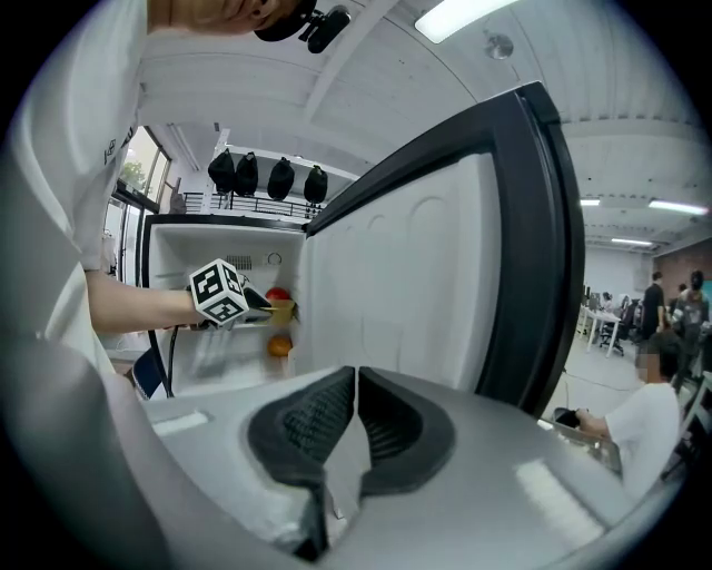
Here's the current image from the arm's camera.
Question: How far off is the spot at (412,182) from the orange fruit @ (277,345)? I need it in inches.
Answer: 24.0 in

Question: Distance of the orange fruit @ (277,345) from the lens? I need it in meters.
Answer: 0.540 m

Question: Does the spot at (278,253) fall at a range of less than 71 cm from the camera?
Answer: yes

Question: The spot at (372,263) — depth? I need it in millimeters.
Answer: 177 mm

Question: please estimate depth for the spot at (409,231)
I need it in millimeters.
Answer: 130 mm

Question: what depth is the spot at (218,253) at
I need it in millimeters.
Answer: 451 mm

